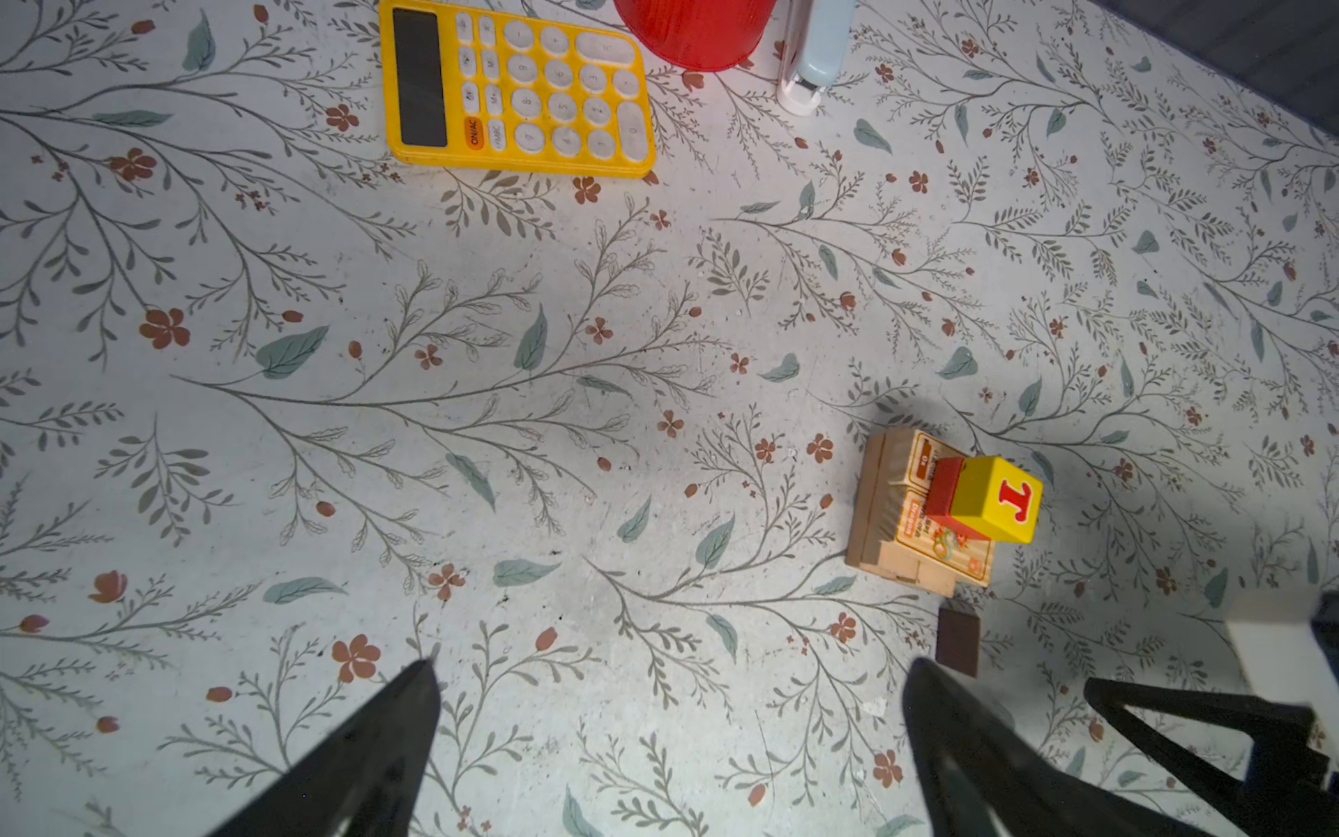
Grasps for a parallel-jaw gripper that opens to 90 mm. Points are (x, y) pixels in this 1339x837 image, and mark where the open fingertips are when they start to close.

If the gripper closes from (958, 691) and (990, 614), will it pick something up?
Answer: No

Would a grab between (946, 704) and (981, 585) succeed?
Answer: Yes

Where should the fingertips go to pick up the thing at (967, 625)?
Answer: [[937, 704], [983, 582]]

